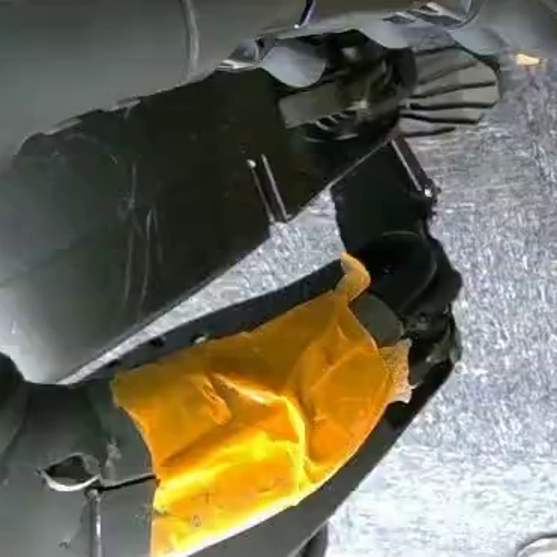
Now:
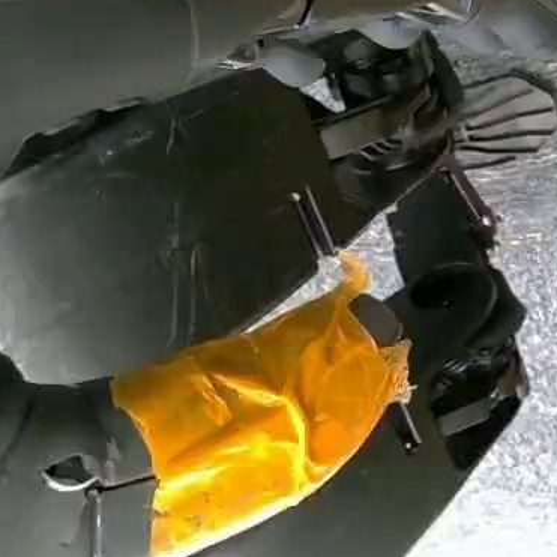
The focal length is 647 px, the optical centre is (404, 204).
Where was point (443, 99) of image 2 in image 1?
[398, 74]
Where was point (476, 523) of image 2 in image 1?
[396, 476]
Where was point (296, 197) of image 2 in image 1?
[252, 164]
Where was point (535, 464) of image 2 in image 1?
[455, 422]
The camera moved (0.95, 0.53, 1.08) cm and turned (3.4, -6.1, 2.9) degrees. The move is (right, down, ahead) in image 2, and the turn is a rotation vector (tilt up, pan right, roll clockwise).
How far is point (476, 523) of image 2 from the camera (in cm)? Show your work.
Match in image 1: (396, 476)
Lens distortion: small
Corrected for the turn = (396, 476) rotated by (-3.4, 6.1, -2.9) degrees = (481, 522)
Parallax in x = 481 - 476 = 5 px, too small to triangulate
Depth ≈ 124.7 cm
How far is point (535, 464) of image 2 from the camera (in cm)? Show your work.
Match in image 1: (455, 422)
Lens distortion: small
Corrected for the turn = (455, 422) rotated by (-3.4, 6.1, -2.9) degrees = (540, 465)
Parallax in x = 540 - 535 = 5 px, too small to triangulate
Depth ≈ 110.4 cm
